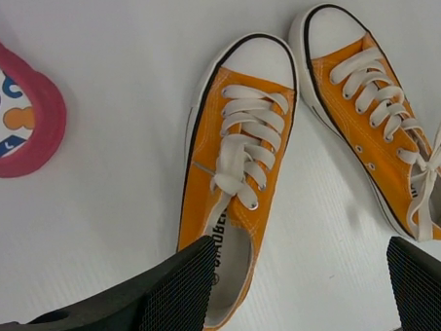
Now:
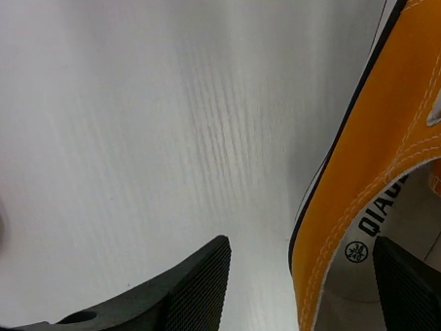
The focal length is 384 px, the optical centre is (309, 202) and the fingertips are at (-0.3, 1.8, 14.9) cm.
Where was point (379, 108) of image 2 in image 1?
[194, 197]
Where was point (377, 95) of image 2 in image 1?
[191, 192]
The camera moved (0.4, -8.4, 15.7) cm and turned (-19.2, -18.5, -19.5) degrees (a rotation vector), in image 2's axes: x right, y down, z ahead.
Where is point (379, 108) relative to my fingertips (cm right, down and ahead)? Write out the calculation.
In image 1: (194, 197)
Lens distortion: small
Corrected for the turn = (194, 197) rotated by (19.2, 18.5, 19.5) degrees = (348, 48)
Parallax in y = 48 - 108 = -60 px
Pixels from centre = 48 - 202 = -154 px
Depth = (focal length * move down - pixels from centre * move ahead) / parallax = (384 * (-8.4) - (-154) * 15.7) / (-60) = (-3225.6 - (-2417.8)) / (-60) = -807.8 / (-60) = 13.5 cm
Right of the camera = (x - centre x) * depth / focal length = (379 - 309) * 13.5 / 384 = 2.5 cm
Down from the camera = (y - centre y) * depth / focal length = (108 - 202) * 13.5 / 384 = -3.3 cm
Offset = (right, down, depth) - fingertips = (2.5, -3.3, 13.5) - (-0.3, 1.8, 14.9) = (2.8, -5.1, -1.4) cm
Between the fingers? no
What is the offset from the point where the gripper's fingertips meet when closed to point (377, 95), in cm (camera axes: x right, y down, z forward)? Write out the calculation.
In image 1: (191, 192)
Lens distortion: small
Corrected for the turn = (191, 192) rotated by (19.2, 18.5, 19.5) degrees = (346, 42)
Parallax in y = 42 - 95 = -53 px
Pixels from centre = 42 - 202 = -160 px
Depth = (focal length * move down - pixels from centre * move ahead) / parallax = (384 * (-8.4) - (-160) * 15.7) / (-53) = (-3225.6 - (-2512)) / (-53) = -713.6 / (-53) = 13.5 cm
Right of the camera = (x - centre x) * depth / focal length = (377 - 309) * 13.5 / 384 = 2.4 cm
Down from the camera = (y - centre y) * depth / focal length = (95 - 202) * 13.5 / 384 = -3.8 cm
Offset = (right, down, depth) - fingertips = (2.4, -3.8, 13.5) - (-0.3, 1.8, 14.9) = (2.7, -5.6, -1.4) cm
Between the fingers? no
